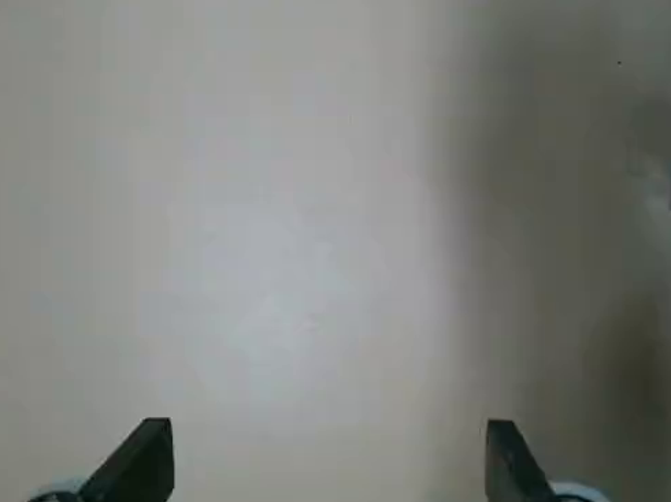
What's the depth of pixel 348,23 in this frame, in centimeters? 58.0 centimeters.
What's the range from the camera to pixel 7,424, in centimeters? 69.6 centimeters.
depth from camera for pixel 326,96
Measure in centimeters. 59.5 centimeters.
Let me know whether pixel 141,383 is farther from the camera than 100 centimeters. No.
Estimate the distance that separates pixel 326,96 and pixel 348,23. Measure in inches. 3.2 inches.
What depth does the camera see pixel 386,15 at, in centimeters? 57.5 centimeters.
